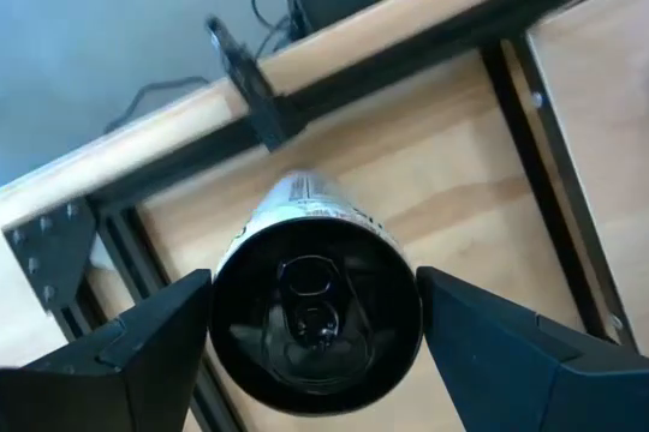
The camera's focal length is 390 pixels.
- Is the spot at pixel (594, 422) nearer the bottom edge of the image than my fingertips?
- Yes.
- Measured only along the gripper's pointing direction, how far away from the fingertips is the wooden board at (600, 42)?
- About 10.1 cm along the axis.
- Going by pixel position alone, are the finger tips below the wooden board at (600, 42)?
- Yes.
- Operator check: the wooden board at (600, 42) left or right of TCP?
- Right for the wooden board at (600, 42).
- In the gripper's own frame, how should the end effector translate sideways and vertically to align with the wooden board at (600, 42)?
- The gripper should go 13.8 cm to the right and 7.2 cm up.
